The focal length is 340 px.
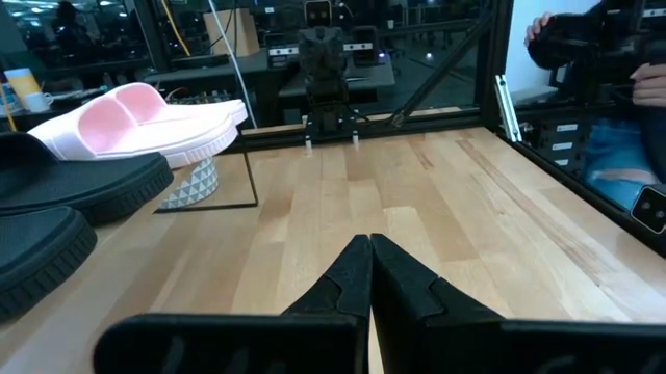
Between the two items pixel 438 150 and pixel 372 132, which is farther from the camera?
pixel 372 132

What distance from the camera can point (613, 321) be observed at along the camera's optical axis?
0.965 feet

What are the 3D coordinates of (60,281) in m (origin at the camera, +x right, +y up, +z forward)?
(-0.148, -0.049, 0.180)

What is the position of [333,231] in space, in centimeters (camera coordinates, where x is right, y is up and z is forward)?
(-0.3, -5.6, 46.5)

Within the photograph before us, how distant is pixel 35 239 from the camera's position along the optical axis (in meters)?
0.18

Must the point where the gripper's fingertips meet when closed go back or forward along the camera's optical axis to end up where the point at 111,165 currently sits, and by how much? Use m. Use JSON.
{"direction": "forward", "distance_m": 0.161}

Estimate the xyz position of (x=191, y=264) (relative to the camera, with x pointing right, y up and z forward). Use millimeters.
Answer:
(-183, -94, 428)

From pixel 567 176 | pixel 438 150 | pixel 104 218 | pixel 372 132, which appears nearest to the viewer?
pixel 104 218

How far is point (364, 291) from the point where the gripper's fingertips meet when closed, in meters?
0.04

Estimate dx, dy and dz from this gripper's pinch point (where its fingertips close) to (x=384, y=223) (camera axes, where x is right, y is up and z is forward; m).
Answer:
(0.057, -0.027, 0.359)

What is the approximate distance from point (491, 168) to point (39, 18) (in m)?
3.56

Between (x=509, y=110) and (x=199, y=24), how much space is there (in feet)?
3.60

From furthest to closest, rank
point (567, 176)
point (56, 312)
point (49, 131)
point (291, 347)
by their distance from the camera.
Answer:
point (567, 176)
point (56, 312)
point (49, 131)
point (291, 347)

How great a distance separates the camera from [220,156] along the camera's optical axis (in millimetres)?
778

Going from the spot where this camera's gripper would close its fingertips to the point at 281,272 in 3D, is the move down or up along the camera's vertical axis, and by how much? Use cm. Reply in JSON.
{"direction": "down", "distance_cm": 7.8}

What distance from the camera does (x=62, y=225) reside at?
7.35 inches

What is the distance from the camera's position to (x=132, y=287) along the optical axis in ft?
1.31

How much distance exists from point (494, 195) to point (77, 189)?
0.50m

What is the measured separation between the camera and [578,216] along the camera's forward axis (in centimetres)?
43.9

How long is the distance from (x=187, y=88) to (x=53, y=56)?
2.54 meters

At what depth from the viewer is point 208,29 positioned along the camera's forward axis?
3.802 feet

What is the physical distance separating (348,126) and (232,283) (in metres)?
0.49

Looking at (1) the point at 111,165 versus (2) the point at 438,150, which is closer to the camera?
(1) the point at 111,165

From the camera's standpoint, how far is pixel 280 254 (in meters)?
0.43

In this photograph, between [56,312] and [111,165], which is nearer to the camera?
[111,165]

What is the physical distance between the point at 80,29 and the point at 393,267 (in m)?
3.57

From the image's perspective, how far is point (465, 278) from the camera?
0.36m
